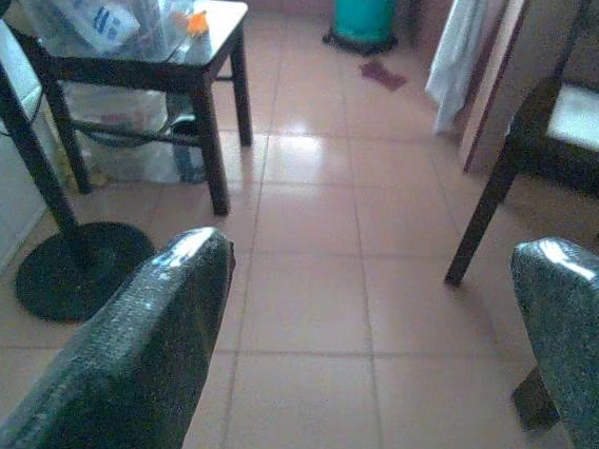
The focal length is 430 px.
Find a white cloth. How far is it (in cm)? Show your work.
Pixel: (456, 57)
Edge pixels: (438, 48), (476, 59)
Span in pixels = sqrt((476 - 438)^2 + (59 - 48)^2) = 40 px
Actual span ≈ 11.5 cm
Depth = focal length * actual span / span in pixels = 430 * 11.5 / 40 = 123.6 cm
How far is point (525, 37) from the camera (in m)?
1.061
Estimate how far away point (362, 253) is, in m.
1.059
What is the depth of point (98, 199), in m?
1.121
